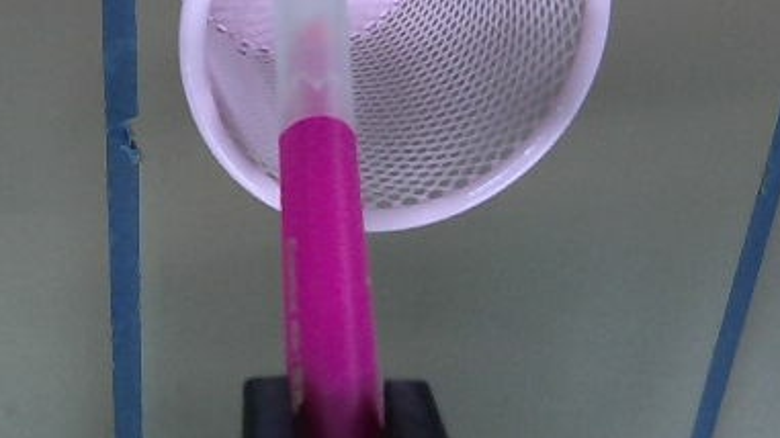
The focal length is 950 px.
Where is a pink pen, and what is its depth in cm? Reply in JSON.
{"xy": [328, 275], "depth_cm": 16.5}
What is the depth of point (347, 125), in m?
0.185
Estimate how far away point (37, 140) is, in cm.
29.3
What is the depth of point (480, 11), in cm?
24.4
